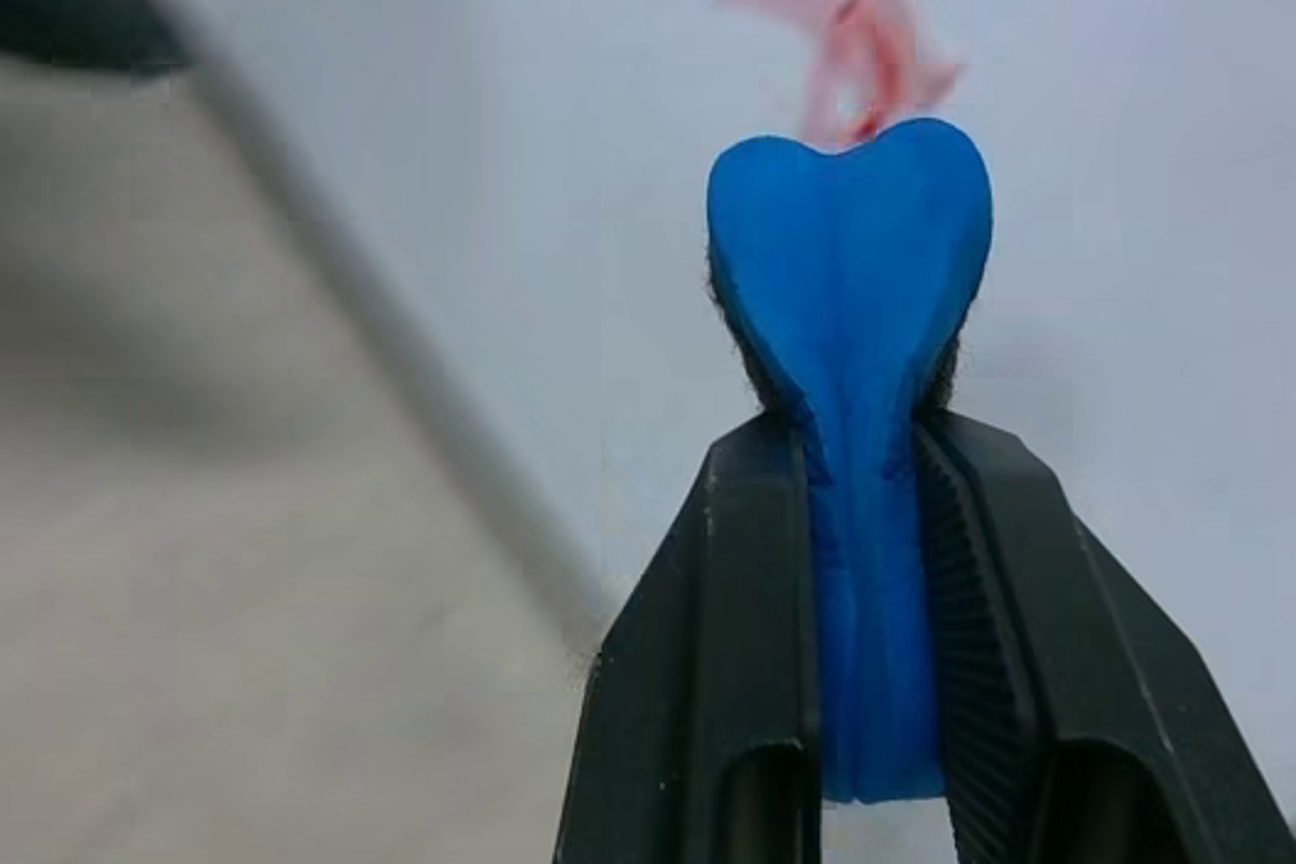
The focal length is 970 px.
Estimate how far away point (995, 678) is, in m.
0.067
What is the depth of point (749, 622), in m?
0.065
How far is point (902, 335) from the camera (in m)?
0.094
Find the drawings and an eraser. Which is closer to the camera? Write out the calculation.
Drawings: pixel (843, 33), depth ≈ 15.8 cm
Eraser: pixel (852, 312), depth ≈ 9.8 cm
Compare the depths: 9.8 < 15.8
Closer: eraser
